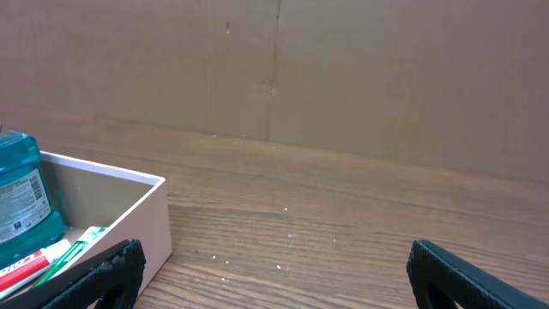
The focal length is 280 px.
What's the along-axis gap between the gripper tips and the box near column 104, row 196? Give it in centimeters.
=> 19.0 centimeters from the fingertips.
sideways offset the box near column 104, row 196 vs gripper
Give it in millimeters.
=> Something like 190 millimeters to the left.
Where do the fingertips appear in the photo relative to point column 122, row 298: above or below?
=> The fingertips appear above point column 122, row 298 in the photo.
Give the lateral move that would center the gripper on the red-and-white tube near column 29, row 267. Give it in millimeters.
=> Probably 236 millimeters to the left.
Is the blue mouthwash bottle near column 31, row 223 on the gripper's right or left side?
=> That's left.
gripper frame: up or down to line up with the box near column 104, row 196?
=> To aim directly at the box near column 104, row 196, the end effector must shift, in its own frame, down.
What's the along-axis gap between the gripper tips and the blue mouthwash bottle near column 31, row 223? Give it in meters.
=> Around 0.154 meters forward.
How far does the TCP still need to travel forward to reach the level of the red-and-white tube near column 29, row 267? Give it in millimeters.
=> Approx. 124 millimeters.
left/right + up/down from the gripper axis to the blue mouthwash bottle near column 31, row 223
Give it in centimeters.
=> Move the gripper 24.9 centimeters to the left and 11.2 centimeters down.
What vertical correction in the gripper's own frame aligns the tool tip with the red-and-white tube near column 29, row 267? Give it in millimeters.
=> The TCP, moving up or down in the gripper's own frame to center on the red-and-white tube near column 29, row 267, needs to go 141 millimeters down.
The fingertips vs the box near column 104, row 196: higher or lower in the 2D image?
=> In the 2D image, the fingertips appear lower than the box near column 104, row 196.
